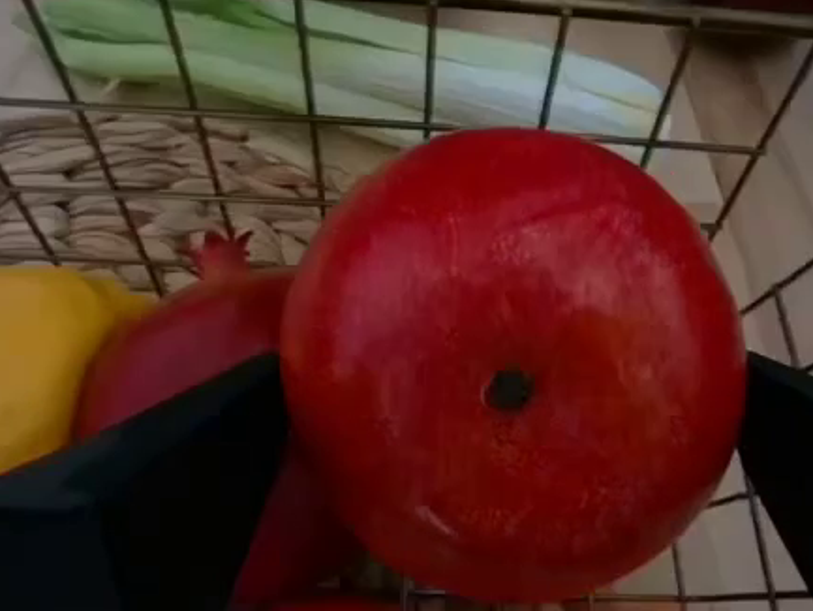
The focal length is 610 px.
Q1. If the photo were cut vertically halfway between the dark red fruit located at column 181, row 358 and the red apple, would the red apple be on the right or left piece?
A1. right

Q2. If the photo were cut along a vertical line running between the red apple and the dark red fruit located at column 181, row 358, which piece would hold the red apple, the right or left one?
A2. right

